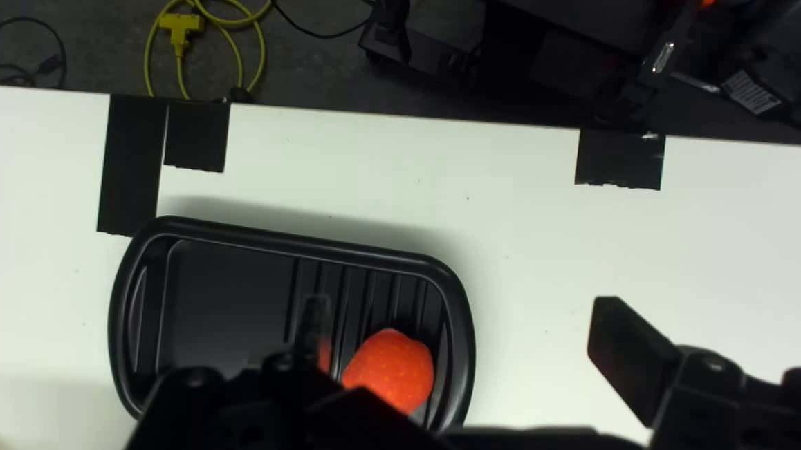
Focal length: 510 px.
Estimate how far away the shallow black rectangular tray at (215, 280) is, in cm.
35.6
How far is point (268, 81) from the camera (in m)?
1.246
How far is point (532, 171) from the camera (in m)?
0.325
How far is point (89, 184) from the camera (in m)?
0.398
